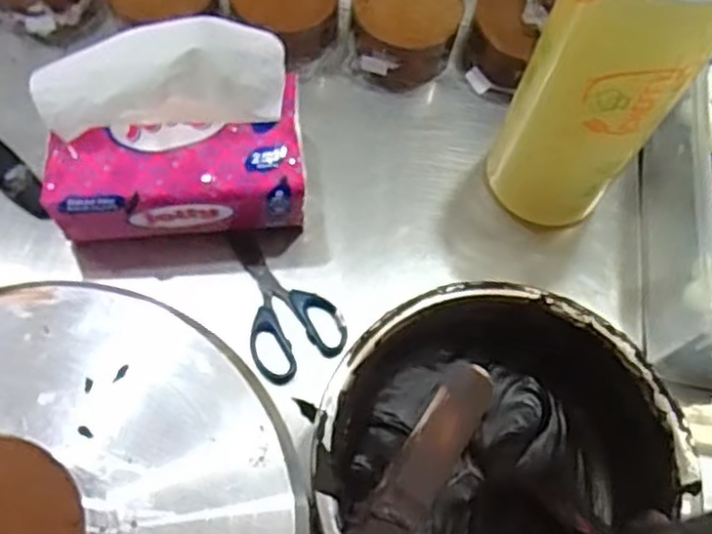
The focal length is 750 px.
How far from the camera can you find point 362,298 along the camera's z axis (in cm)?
59.2

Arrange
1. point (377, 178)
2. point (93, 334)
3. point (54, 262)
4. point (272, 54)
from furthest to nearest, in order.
point (377, 178) → point (54, 262) → point (272, 54) → point (93, 334)

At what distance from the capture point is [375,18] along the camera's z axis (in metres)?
0.635

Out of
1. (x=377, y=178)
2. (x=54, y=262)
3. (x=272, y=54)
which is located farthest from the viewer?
(x=377, y=178)

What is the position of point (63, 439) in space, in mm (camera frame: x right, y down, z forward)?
(-162, 96, 410)

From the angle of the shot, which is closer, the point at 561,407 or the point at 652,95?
the point at 652,95

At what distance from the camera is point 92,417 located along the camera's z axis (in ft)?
1.379

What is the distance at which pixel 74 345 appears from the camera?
43.4 cm

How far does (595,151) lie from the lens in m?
0.531

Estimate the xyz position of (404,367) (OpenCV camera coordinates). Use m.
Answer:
(0.035, 0.072, 0.540)

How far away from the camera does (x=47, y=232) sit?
0.596 metres

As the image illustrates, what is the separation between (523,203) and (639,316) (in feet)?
0.424

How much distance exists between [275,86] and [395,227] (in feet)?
0.542

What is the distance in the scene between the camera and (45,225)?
0.598 meters

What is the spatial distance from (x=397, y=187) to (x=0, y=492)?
398mm

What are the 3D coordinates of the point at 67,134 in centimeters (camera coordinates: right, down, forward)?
(-20.4, -9.4, 52.1)

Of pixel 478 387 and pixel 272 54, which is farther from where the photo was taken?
pixel 272 54

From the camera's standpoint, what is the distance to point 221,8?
2.161 feet

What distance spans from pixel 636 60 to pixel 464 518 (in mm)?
322

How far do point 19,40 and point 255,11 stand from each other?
0.727 ft

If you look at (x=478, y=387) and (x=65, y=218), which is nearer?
(x=478, y=387)

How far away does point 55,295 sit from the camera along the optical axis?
44.2cm

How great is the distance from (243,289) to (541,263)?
0.246 m
